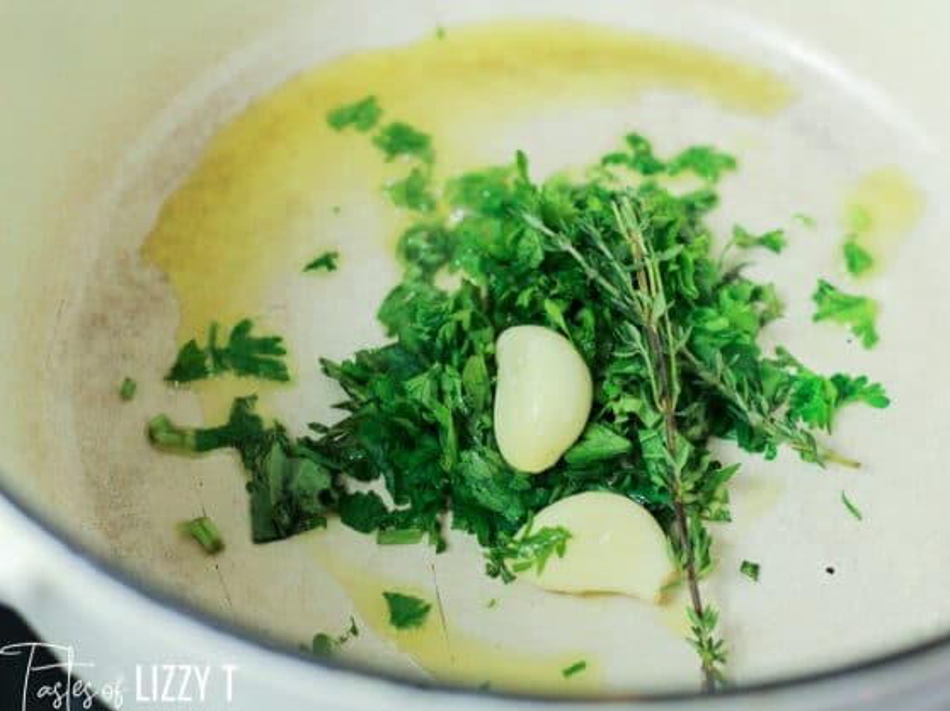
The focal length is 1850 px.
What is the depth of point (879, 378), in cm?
39.6
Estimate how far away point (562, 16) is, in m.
0.466
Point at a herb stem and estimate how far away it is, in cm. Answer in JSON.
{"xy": [664, 402], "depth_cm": 35.0}
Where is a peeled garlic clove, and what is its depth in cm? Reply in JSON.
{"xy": [605, 548], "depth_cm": 34.5}
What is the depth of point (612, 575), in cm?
34.7
